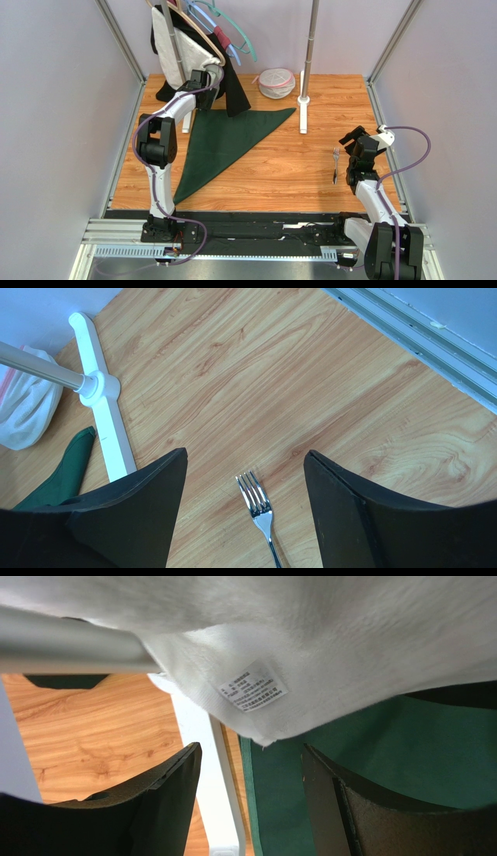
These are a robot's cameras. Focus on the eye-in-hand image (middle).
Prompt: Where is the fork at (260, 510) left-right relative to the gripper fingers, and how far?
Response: 1.5 centimetres to the right.

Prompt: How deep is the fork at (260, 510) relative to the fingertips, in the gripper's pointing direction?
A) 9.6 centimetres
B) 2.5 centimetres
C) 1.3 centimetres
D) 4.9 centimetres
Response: C

